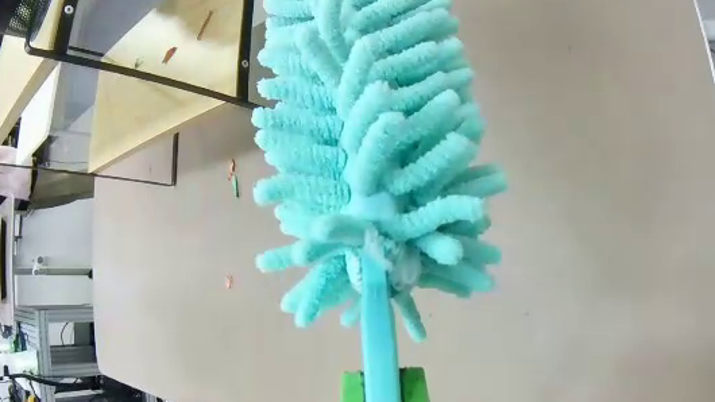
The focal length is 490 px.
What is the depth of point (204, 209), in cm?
93.3
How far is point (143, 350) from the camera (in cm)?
115.8
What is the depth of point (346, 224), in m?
0.13
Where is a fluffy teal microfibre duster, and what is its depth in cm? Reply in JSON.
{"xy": [370, 134], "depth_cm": 12.9}
